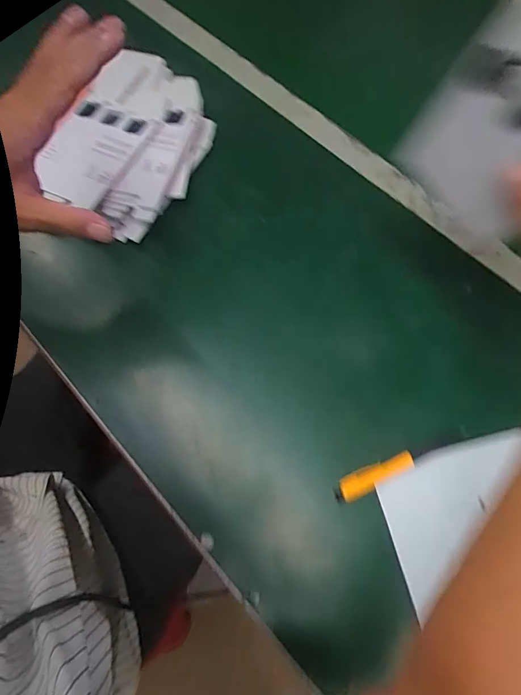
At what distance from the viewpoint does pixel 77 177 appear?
409mm

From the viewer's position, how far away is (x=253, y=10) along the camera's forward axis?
1.360 ft

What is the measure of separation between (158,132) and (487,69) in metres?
0.338

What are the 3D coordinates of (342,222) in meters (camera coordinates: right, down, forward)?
(0.087, -0.132, 0.414)

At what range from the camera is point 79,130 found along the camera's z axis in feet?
1.419

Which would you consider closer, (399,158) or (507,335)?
(399,158)

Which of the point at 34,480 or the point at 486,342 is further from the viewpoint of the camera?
the point at 34,480

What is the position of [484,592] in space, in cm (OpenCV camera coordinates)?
(11.3, 12.3, 19.6)

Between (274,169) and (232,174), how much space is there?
0.050 meters

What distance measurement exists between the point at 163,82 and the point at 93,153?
0.144 metres

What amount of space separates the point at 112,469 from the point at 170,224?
0.435m

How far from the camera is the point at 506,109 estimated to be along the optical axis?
24.8 centimetres

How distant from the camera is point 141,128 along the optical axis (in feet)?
1.431

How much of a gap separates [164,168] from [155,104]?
0.277ft

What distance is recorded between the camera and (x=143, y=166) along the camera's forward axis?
42.6 centimetres

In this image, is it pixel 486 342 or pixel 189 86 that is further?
pixel 189 86

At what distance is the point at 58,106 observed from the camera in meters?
0.238

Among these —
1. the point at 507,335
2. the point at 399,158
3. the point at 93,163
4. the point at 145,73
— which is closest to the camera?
the point at 399,158

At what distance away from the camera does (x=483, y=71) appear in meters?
0.230

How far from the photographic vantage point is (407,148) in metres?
0.303

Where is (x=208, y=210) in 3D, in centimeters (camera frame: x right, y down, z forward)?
(-5.8, -15.2, 43.5)

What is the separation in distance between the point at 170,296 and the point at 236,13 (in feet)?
1.130

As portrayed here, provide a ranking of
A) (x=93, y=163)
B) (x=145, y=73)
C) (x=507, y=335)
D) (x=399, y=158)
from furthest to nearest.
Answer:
(x=145, y=73) → (x=93, y=163) → (x=507, y=335) → (x=399, y=158)
